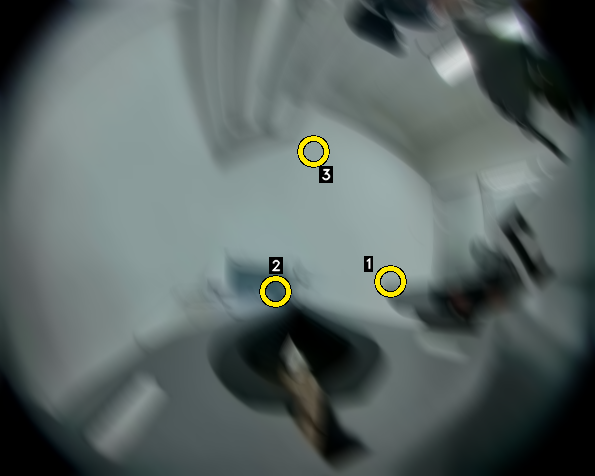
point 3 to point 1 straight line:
1.474 meters
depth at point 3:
1.085 meters
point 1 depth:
1.273 meters
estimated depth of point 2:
0.777 meters
